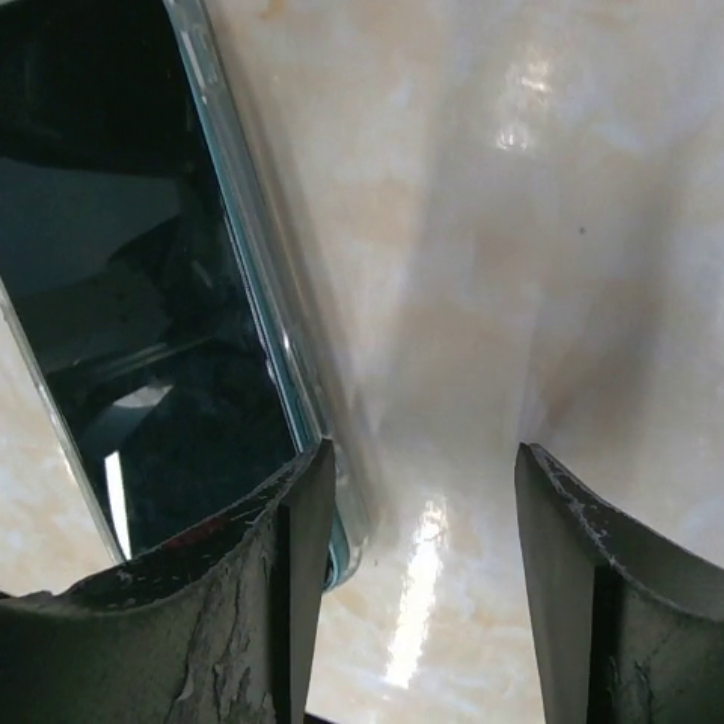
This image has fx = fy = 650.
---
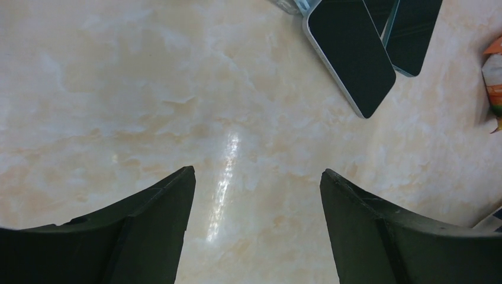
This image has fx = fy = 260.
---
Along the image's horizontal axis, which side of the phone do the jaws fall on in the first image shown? right
